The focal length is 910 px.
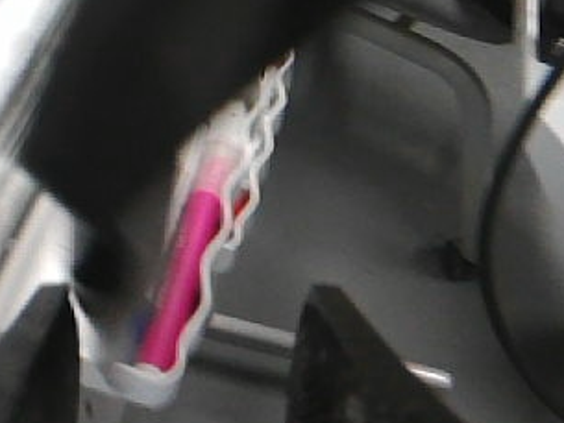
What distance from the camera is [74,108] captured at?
74mm

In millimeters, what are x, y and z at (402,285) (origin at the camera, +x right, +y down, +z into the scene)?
(146, 88, 1164)

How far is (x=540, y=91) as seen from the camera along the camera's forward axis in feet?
1.16

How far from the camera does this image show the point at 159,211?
0.09 m

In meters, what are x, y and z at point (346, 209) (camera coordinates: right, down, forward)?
(0.082, -0.003, 1.187)

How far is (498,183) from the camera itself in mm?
375

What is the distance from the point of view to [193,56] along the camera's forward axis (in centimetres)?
7.5

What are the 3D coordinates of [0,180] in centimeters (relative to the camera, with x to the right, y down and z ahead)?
(-7.5, -0.8, 24.0)

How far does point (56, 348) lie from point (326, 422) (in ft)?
0.10

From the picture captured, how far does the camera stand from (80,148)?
0.252ft

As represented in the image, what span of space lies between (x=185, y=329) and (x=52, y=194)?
0.32 meters

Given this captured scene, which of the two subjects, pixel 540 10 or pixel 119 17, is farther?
pixel 540 10

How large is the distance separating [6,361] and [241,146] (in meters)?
0.38

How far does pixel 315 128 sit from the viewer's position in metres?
1.23

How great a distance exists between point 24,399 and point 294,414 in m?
0.04

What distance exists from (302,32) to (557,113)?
1.163 ft

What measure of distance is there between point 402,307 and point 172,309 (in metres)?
0.77

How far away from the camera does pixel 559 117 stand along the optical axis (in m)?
0.42

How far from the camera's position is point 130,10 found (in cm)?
7.0
